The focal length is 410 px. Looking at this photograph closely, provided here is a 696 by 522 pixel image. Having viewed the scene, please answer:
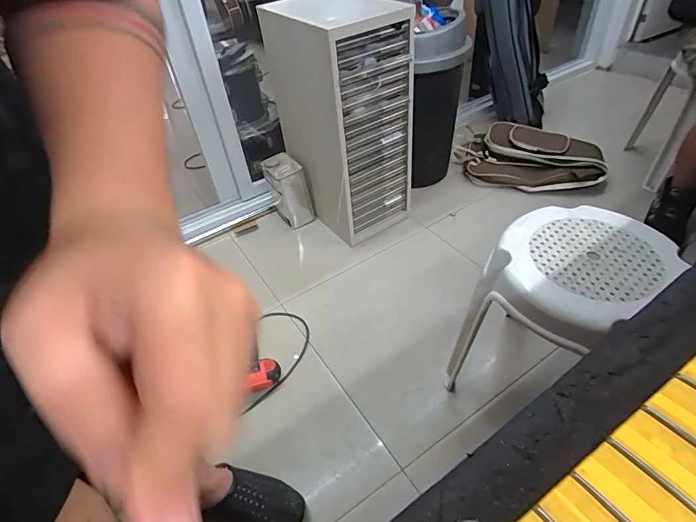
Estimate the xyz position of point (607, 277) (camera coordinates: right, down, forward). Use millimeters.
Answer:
(437, 28, 687)

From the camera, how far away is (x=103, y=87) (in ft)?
0.827

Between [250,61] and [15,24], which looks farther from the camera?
[250,61]

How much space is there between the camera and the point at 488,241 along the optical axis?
146.8cm

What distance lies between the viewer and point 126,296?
0.473 feet

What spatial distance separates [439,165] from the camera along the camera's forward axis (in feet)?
5.401

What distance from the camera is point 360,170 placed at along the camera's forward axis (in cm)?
132.7

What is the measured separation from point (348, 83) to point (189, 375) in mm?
1095

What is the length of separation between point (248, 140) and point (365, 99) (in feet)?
2.309

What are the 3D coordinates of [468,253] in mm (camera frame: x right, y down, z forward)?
(418, -26, 1410)

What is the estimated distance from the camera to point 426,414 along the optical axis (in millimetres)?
1051

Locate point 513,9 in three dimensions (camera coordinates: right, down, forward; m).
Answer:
(0.643, -0.978, 1.586)

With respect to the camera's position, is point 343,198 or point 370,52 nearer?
point 370,52

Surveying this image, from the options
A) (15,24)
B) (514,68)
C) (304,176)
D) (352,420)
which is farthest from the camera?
(514,68)

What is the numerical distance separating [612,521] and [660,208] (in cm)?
155.6

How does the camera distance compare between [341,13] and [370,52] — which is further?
[341,13]

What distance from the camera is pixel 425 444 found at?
1017 mm

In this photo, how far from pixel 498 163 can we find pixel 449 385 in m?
1.030

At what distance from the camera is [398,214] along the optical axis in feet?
4.895

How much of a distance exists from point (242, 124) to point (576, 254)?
138.6 centimetres

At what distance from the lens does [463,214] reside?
5.209 ft

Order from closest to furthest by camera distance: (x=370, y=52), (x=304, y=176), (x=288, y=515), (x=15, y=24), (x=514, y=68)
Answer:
(x=15, y=24) < (x=288, y=515) < (x=370, y=52) < (x=304, y=176) < (x=514, y=68)

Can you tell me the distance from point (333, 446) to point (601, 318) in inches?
25.68
